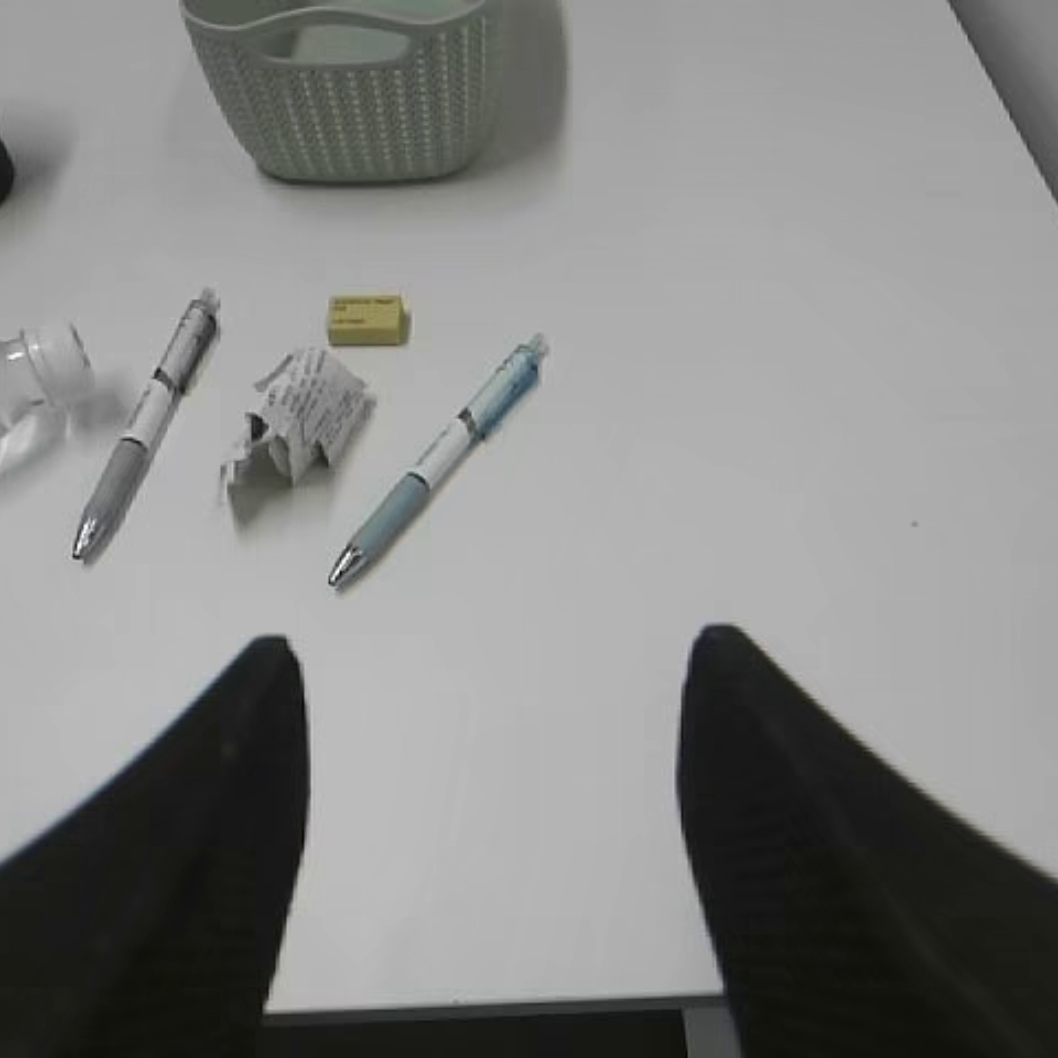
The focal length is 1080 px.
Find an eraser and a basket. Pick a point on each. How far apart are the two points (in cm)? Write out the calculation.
Eraser: at (362, 320), depth: about 46.7 cm
Basket: at (358, 89), depth: about 48.3 cm
Offset in the image plane: about 10.5 cm
Depth offset = 48.3 - 46.7 = 1.6 cm
Distance = sqrt(offset in the image plane^2 + depth offset^2) = sqrt(10.5^2 + 1.6^2) = 10.6 cm
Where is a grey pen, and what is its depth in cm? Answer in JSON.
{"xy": [197, 331], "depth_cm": 47.1}
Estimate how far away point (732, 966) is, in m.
0.10
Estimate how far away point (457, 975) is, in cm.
31.4
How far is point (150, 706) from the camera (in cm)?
37.0
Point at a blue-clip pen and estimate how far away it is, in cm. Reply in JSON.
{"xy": [519, 373], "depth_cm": 44.7}
